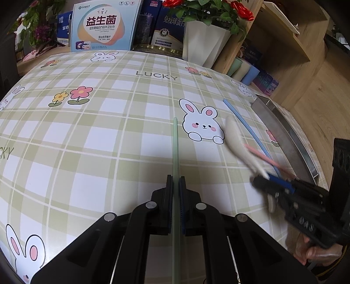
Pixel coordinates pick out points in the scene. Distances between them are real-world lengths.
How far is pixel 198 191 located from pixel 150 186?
0.166 ft

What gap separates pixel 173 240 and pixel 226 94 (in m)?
0.325

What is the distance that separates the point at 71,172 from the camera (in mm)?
103

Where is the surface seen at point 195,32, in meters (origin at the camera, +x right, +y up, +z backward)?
(0.070, 0.365, -0.319)

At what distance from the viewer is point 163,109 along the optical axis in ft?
0.642

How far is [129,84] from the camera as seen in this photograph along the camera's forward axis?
0.214m

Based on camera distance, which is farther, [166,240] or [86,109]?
[86,109]

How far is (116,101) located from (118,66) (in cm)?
14.4

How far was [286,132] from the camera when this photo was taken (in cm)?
22.8

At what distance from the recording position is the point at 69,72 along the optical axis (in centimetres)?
20.0

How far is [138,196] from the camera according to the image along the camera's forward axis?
4.46 inches

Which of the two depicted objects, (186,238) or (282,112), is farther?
(282,112)

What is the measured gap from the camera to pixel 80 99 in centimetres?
16.1

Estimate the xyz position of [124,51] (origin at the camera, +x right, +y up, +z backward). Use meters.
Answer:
(-0.157, 0.299, -0.330)

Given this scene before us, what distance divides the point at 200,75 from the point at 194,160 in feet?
0.924

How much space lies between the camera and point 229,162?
17.0 cm

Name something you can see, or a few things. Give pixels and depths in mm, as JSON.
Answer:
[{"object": "green chopstick", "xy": [175, 148], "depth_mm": 158}, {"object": "desk", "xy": [109, 135], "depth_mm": 142}]

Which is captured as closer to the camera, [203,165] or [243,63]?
[203,165]
